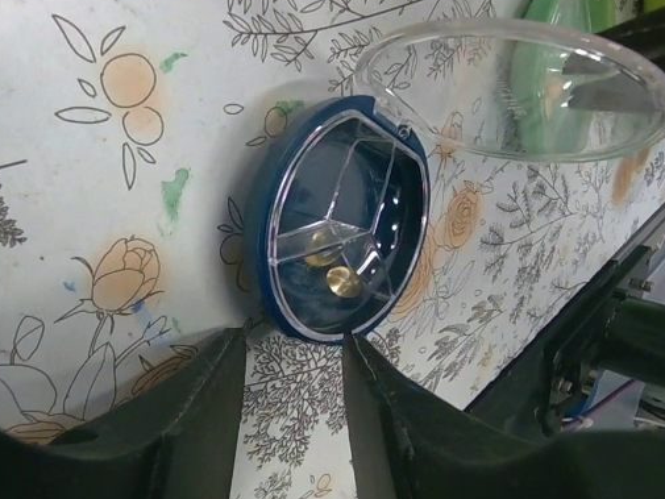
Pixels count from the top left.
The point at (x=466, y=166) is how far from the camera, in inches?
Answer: 8.8 in
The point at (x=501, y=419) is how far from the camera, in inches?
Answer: 12.9 in
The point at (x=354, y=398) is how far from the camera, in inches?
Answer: 4.5 in
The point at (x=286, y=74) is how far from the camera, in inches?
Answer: 5.6 in
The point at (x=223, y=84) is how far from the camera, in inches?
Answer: 5.0 in
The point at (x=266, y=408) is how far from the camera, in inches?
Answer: 6.5 in
